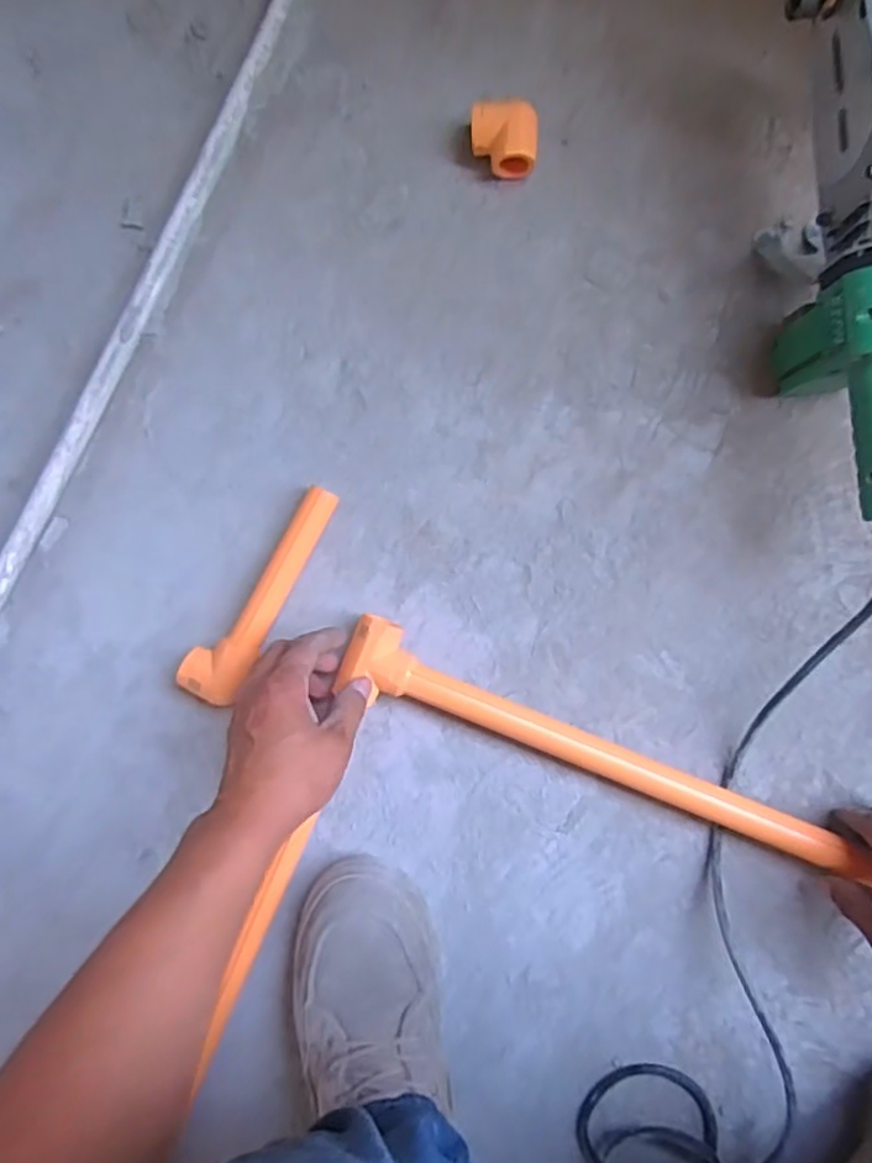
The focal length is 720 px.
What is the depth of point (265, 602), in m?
0.552
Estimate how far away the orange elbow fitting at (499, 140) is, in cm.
55.1
